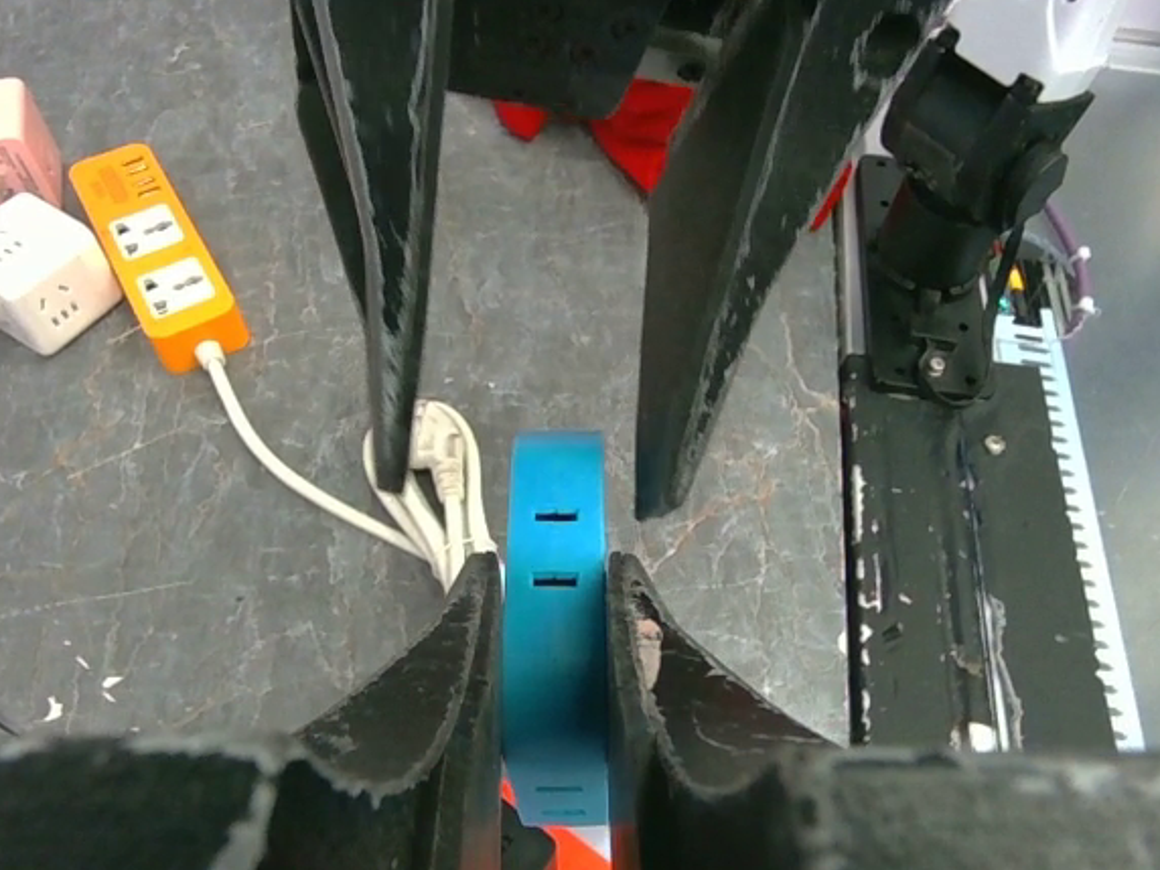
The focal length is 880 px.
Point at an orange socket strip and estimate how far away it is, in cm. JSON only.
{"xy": [177, 288], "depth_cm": 47.3}
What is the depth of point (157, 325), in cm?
46.0
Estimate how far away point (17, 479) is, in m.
0.440
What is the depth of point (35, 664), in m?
0.391
